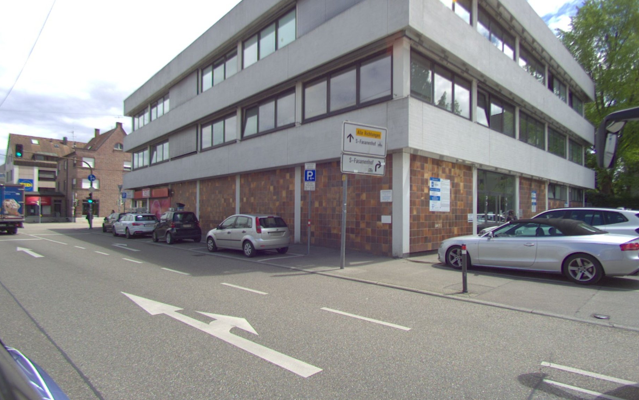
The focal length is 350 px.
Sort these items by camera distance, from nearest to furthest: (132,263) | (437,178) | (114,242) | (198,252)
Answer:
1. (132,263)
2. (437,178)
3. (198,252)
4. (114,242)

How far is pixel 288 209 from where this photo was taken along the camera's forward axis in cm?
1581

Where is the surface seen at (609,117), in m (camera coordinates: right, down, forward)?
(26.48, -7.30, 32.25)

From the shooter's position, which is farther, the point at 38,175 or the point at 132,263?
the point at 38,175

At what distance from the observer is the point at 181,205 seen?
25042 millimetres

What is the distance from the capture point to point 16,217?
2189 centimetres

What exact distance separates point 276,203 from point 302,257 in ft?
17.0

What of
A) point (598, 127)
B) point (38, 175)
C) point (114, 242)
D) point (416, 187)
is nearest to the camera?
point (416, 187)

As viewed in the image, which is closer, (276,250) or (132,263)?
(132,263)

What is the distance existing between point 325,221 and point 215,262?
476 cm

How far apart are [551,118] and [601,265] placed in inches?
676

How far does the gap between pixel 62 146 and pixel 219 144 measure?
67.5m

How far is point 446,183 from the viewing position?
13343 mm

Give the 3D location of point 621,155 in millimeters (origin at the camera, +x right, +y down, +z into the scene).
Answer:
(28498, -4047, 33325)

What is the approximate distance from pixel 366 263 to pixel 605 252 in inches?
223

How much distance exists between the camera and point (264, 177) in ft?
56.9

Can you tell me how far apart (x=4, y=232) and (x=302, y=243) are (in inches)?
793

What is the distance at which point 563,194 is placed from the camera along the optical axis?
81.3 ft

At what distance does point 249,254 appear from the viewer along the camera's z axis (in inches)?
462

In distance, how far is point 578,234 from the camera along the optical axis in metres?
7.64

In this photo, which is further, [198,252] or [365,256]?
[198,252]

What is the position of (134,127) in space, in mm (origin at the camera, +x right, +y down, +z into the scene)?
(-18470, -7022, 34765)

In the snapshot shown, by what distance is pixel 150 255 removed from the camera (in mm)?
13091
